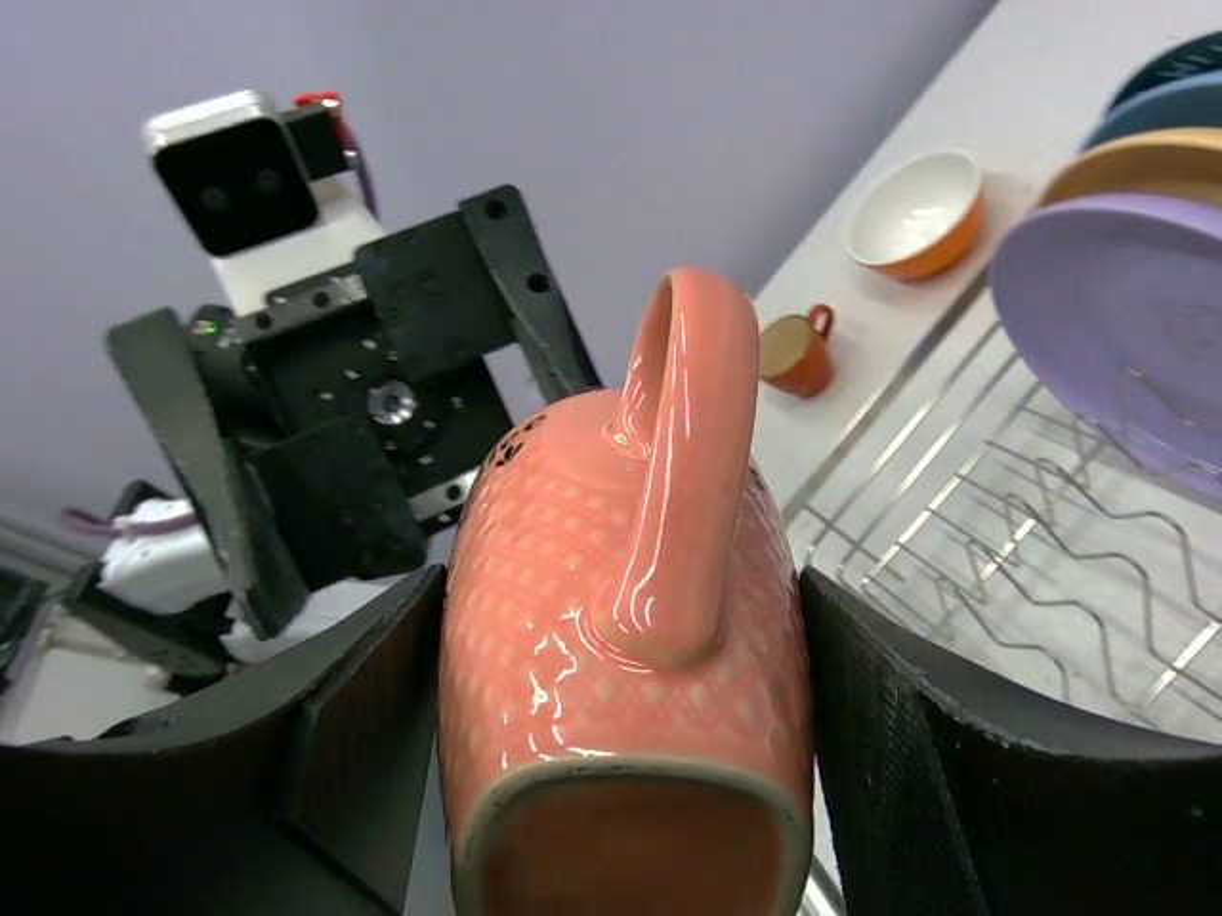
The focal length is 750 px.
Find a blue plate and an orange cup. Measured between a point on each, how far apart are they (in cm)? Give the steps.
Blue plate: at (1186, 104), depth ≈ 30.8 cm
Orange cup: at (795, 353), depth ≈ 62.8 cm
Difference across the image ≈ 10.7 cm
Depth difference = 62.8 − 30.8 = 32.0 cm
Straight-line distance = √(difference across the image² + depth difference²) = √(10.7² + 32.0²) = 33.7 cm
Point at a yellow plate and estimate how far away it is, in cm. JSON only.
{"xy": [1173, 163], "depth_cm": 29.9}
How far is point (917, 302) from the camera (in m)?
0.628
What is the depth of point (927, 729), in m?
0.081
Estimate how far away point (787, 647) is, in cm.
10.4
